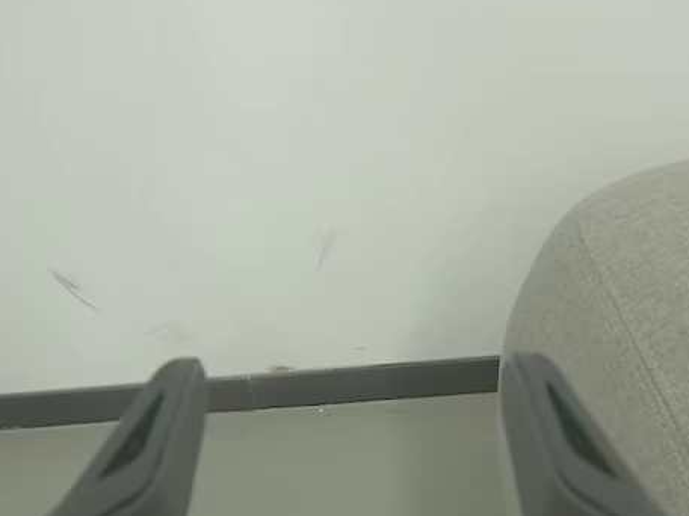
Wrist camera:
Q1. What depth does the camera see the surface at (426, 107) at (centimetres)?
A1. 68.9 centimetres.

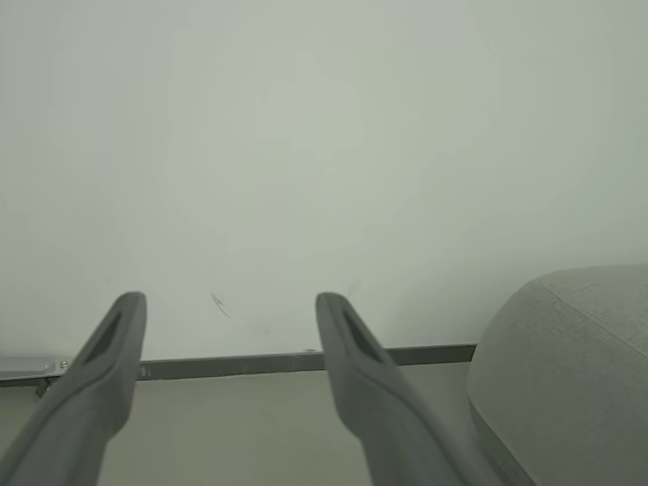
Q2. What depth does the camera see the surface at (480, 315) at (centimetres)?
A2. 101.1 centimetres.

